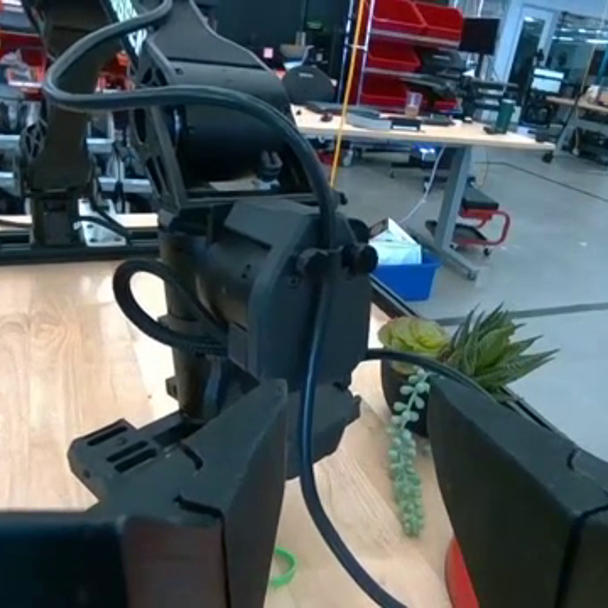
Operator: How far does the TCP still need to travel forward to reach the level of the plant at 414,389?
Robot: around 28.2 centimeters
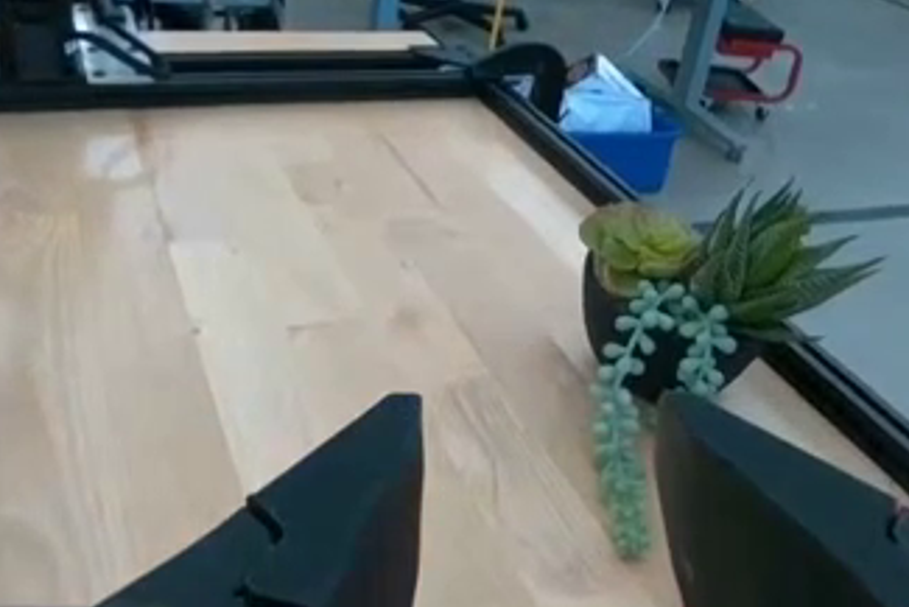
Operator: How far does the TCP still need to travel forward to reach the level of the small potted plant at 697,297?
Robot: around 29.5 centimeters
